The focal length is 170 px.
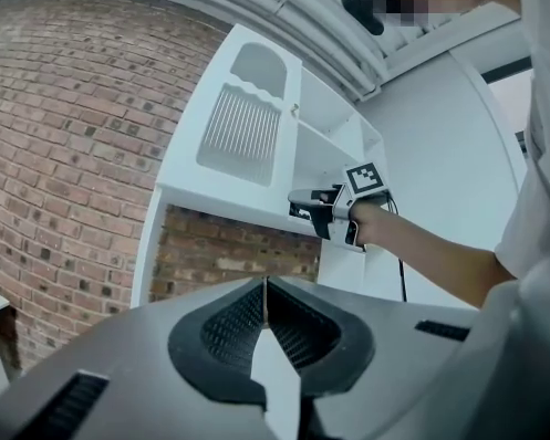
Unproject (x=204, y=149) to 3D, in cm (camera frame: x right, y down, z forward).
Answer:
(-14.6, -14.3, 30.6)

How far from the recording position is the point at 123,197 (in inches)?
17.22

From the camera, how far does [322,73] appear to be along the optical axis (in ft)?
3.610

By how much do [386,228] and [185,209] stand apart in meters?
0.595

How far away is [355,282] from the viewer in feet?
2.068

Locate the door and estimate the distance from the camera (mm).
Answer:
(244, 127), 359 mm

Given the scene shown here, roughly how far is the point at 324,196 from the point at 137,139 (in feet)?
2.168

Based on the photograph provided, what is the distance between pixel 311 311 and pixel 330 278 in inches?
29.13

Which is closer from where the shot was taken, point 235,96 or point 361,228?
point 361,228

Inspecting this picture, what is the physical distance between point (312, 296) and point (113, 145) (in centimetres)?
73.5

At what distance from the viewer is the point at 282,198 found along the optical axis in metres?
0.399

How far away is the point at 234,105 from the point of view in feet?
1.131

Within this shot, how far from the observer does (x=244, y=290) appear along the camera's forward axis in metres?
0.091

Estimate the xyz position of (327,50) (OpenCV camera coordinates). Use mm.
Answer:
(391, -1164, 794)

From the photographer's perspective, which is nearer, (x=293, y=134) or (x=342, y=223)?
(x=342, y=223)

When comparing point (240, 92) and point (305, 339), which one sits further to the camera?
point (240, 92)

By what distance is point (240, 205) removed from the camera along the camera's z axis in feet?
1.133

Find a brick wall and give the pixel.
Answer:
[44,137]

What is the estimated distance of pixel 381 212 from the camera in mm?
270
